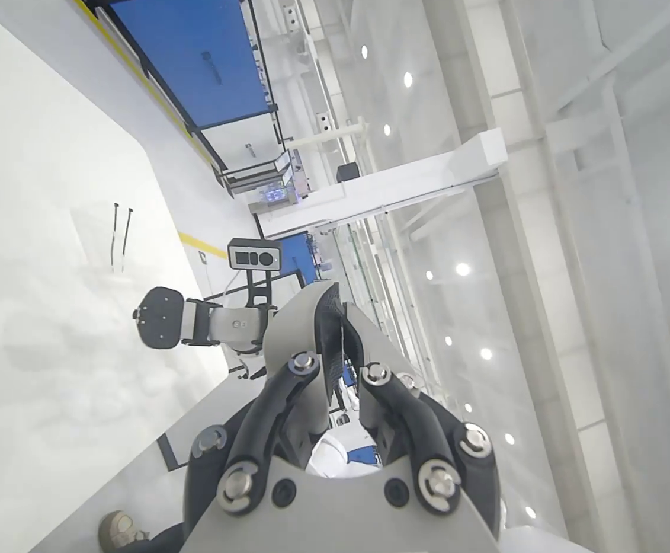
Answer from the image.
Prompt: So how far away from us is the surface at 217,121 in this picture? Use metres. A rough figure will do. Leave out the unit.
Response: 2.26

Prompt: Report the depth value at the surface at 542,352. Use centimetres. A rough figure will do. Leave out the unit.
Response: 294

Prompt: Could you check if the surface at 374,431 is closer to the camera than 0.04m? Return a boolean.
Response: False

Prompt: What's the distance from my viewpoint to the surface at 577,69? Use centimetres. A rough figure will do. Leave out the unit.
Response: 236

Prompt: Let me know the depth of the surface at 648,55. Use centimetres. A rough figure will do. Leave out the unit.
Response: 198

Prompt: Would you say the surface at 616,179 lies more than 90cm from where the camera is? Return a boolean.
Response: True

